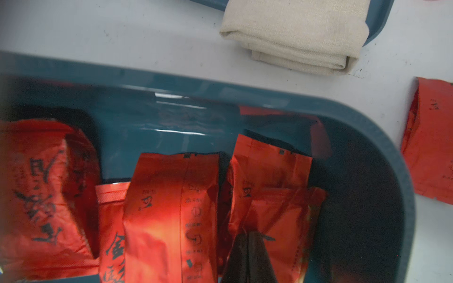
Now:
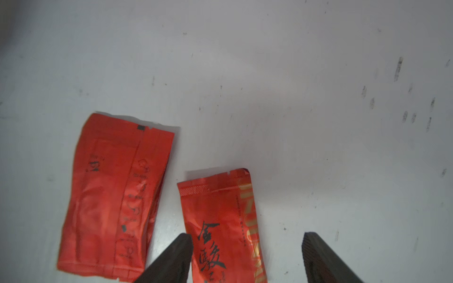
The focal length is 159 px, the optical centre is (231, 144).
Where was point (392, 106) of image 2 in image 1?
out of view
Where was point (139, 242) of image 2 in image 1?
moved
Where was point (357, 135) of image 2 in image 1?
out of view
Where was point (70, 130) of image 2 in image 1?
[391, 84]
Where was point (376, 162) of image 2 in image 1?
out of view
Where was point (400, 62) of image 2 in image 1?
out of view
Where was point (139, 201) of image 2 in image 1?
moved
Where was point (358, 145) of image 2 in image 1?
out of view
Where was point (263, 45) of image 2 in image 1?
out of view
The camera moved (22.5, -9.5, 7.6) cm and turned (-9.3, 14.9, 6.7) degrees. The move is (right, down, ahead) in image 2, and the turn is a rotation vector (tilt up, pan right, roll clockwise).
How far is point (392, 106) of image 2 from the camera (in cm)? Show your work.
In image 1: out of view, so can't triangulate
Estimated depth ~ 16.4 cm
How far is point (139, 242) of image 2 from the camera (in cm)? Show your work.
In image 1: it moved, so can't triangulate
Estimated depth ~ 11.2 cm
